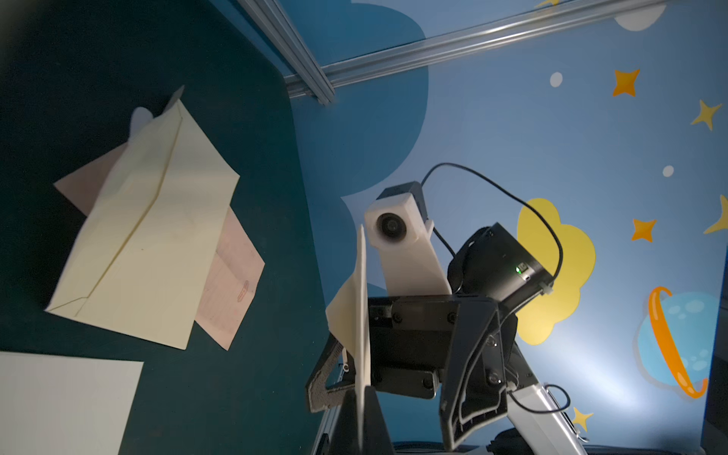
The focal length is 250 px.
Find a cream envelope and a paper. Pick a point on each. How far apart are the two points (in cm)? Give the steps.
Cream envelope: pixel (130, 286), depth ~ 20.3 cm
Paper: pixel (66, 399), depth ~ 15.9 cm
Offset in the image plane ~ 6.0 cm
Depth offset = 20.3 - 15.9 = 4.4 cm
Total distance = sqrt(offset in the image plane**2 + depth offset**2) = sqrt(6.0**2 + 4.4**2) = 7.4 cm
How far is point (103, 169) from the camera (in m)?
0.20
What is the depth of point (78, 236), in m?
0.17
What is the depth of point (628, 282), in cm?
57.6
